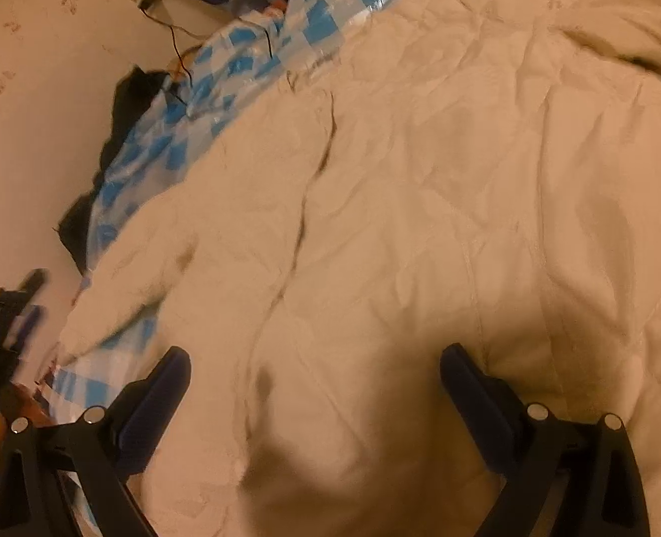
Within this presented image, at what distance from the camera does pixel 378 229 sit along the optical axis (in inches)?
6.33

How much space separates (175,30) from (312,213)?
102.7cm

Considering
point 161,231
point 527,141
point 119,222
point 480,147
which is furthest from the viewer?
point 119,222

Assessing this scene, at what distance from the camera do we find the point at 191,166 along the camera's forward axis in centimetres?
48.9

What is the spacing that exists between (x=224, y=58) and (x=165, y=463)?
27.36 inches

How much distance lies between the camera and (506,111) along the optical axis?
12.4 centimetres

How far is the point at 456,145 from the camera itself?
0.470 ft

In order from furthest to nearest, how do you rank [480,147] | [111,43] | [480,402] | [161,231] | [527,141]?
[111,43] > [161,231] > [480,147] > [527,141] > [480,402]

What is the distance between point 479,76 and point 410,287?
141 mm

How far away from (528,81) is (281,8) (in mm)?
815

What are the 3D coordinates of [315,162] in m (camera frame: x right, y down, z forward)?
(-0.013, -0.093, 0.257)

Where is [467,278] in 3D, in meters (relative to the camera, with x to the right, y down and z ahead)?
(0.054, 0.004, 0.113)

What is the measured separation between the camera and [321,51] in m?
0.388

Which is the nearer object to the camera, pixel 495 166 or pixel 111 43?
pixel 495 166

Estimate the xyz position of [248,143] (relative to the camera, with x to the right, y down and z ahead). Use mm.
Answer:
(-118, -183, 412)

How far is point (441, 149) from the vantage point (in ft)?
0.493

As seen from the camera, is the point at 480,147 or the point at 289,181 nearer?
the point at 480,147

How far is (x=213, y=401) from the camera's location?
203mm

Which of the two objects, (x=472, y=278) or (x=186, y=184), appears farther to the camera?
(x=186, y=184)

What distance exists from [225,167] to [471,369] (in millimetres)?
433

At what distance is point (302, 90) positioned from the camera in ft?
1.189

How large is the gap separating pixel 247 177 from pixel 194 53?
26.95 inches

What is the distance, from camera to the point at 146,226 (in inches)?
17.88
